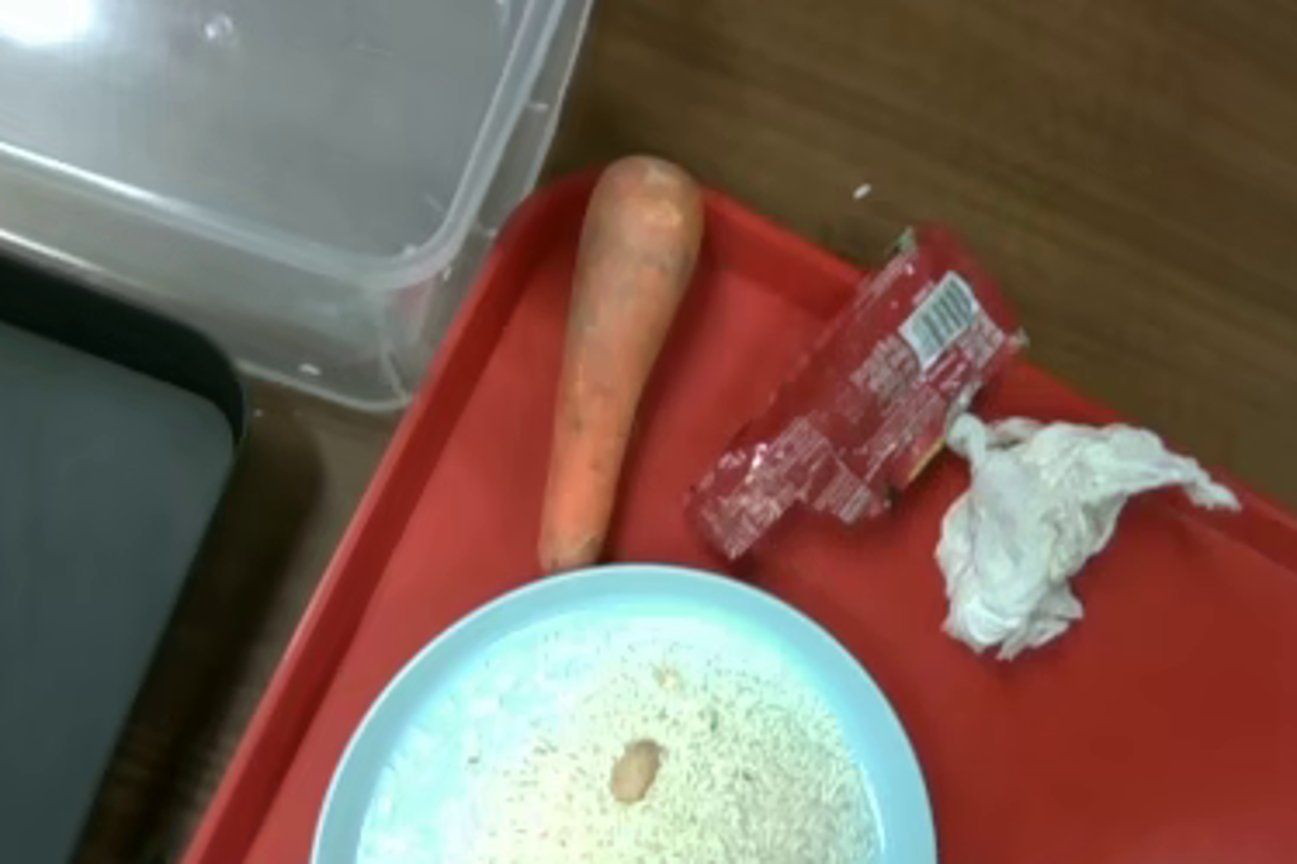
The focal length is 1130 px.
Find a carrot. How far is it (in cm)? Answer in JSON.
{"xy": [643, 213], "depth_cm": 33.0}
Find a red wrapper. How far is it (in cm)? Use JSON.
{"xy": [837, 445], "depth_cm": 35.3}
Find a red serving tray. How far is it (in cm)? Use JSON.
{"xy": [1135, 751], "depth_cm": 39.7}
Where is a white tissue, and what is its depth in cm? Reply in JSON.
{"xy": [1059, 473], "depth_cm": 36.7}
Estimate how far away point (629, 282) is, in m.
0.332
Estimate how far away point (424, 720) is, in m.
0.328
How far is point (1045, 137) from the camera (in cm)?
42.2
